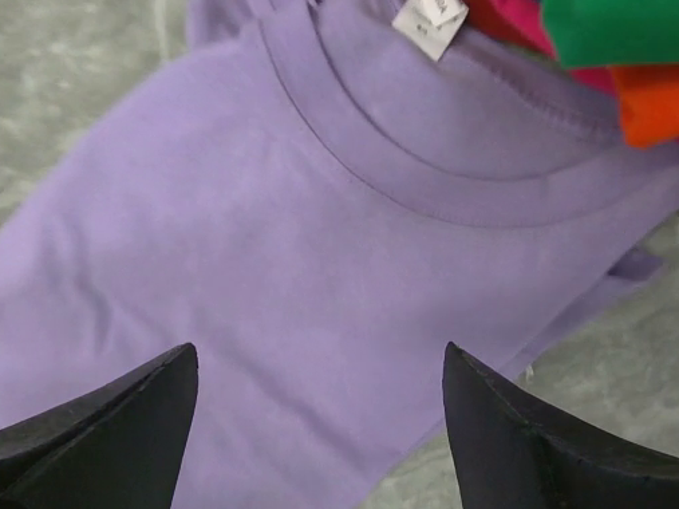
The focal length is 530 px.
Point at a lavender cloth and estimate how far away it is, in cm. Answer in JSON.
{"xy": [306, 217], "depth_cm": 25.0}
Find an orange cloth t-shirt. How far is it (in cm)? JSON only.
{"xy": [668, 102], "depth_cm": 14.5}
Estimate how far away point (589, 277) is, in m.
0.232
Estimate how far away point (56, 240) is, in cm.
26.9
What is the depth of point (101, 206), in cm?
26.3
